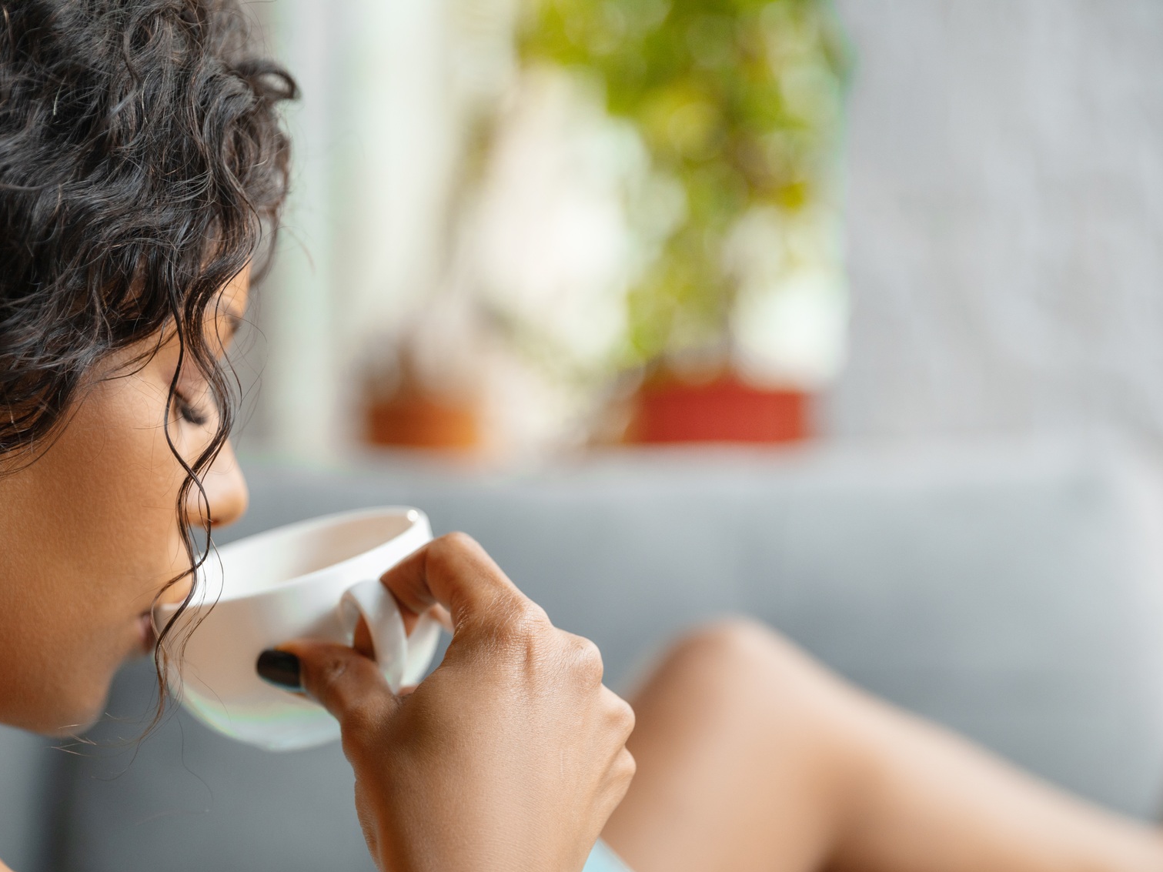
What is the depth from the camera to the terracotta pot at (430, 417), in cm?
209.8
